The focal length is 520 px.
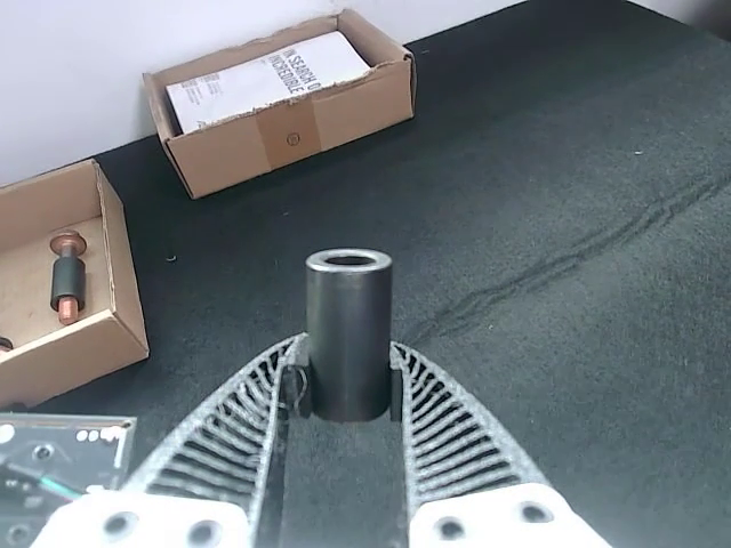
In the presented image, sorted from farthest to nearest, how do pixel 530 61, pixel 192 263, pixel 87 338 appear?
pixel 530 61, pixel 192 263, pixel 87 338

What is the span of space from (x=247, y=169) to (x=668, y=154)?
28.7 cm

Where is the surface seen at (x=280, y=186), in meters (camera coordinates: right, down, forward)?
(-0.061, -0.061, 0.383)

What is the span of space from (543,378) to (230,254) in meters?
0.21

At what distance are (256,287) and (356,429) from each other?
0.381 ft

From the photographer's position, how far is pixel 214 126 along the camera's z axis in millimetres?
357

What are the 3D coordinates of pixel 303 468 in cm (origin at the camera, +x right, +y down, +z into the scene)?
(-2.8, 9.3, 24.2)

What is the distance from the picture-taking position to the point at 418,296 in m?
0.29

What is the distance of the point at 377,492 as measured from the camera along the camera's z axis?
0.752ft

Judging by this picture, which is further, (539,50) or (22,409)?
(539,50)

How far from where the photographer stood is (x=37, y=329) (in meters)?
0.33

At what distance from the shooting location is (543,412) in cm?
24.0

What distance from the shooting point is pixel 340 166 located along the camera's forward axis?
38.7 cm

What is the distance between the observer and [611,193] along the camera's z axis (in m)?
0.32

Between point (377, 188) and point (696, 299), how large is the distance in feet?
0.66

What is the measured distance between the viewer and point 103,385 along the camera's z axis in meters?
0.29

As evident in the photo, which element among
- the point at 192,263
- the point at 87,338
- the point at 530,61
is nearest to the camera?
the point at 87,338

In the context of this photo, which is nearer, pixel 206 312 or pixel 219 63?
pixel 206 312

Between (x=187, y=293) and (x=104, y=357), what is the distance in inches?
2.41

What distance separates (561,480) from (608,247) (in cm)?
13.8

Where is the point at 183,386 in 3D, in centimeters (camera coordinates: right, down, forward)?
(-9.7, 6.4, 28.3)

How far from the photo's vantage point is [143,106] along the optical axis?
45.7 centimetres

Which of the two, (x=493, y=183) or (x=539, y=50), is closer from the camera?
(x=493, y=183)
